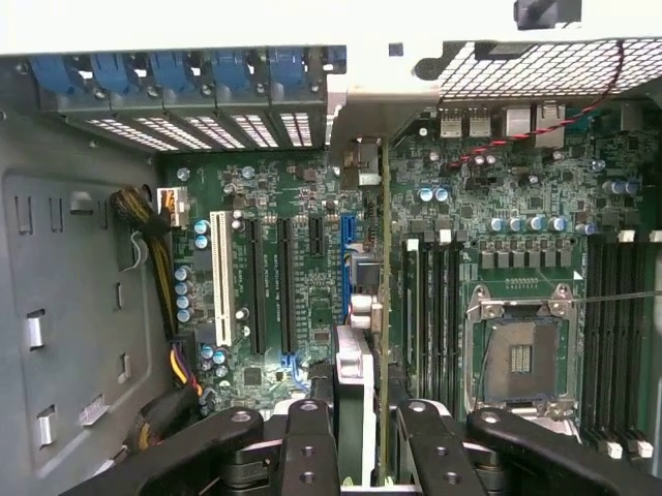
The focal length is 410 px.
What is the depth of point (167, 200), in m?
0.24
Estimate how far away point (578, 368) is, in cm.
27.9
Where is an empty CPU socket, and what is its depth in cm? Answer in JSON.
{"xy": [521, 358], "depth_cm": 27.6}
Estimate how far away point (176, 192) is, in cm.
24.3
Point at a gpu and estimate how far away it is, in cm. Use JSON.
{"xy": [358, 388], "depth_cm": 12.0}
